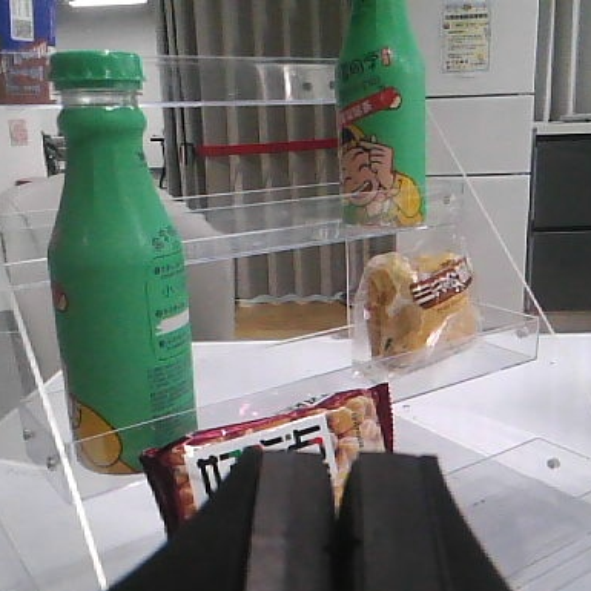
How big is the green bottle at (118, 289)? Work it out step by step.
Actual size ≈ 20.0 cm
Opposite edges: (98, 51), (135, 472)
Size in pixels = √((135 − 98)² + (472 − 51)²) = 423 px
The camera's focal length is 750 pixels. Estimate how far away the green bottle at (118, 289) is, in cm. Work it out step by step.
Distance = focal length × actual size ÷ size in pixels = 750 × 20.0 ÷ 423 = 35.5 cm
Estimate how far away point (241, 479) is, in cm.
10.5
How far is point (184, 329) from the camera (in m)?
0.389
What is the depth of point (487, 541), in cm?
49.8
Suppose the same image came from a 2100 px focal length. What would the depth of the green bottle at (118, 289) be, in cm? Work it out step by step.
Distance = focal length × actual size ÷ size in pixels = 2100 × 20.0 ÷ 423 = 99.3 cm
